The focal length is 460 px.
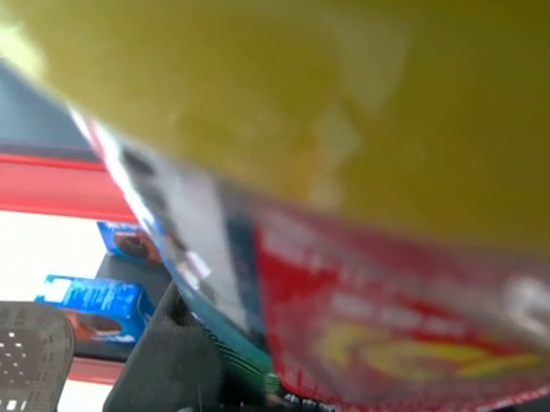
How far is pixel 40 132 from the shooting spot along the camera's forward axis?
29.5 cm

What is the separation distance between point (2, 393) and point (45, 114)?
18.5 centimetres

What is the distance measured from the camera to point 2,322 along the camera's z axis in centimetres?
26.6

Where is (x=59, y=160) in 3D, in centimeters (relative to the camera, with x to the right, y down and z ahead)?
(-12.9, -2.7, 28.0)

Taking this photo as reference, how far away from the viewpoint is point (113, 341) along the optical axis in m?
0.561

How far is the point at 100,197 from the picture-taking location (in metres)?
0.283

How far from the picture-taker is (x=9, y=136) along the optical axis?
11.54 inches

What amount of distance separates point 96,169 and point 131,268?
40.8 cm

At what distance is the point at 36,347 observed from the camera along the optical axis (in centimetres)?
26.8

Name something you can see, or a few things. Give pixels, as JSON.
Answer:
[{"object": "yellow-and-red package", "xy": [413, 139]}, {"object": "packet", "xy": [413, 167]}]

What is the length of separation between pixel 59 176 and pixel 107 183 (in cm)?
3.1

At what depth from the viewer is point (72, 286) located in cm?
54.4

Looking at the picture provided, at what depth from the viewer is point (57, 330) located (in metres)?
0.261

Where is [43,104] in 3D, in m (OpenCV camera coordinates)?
(-0.154, -0.067, 0.311)
